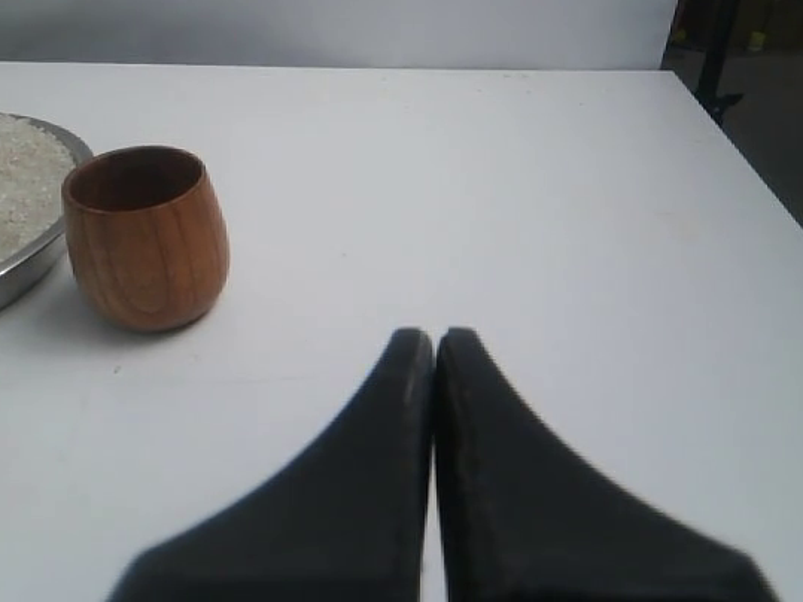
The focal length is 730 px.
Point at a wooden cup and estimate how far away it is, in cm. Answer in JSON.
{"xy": [148, 245], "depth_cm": 34.0}
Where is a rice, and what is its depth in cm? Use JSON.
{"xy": [9, 166], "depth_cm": 46.8}
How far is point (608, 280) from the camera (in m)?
0.433
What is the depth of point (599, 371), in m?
0.371
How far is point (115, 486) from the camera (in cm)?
30.4
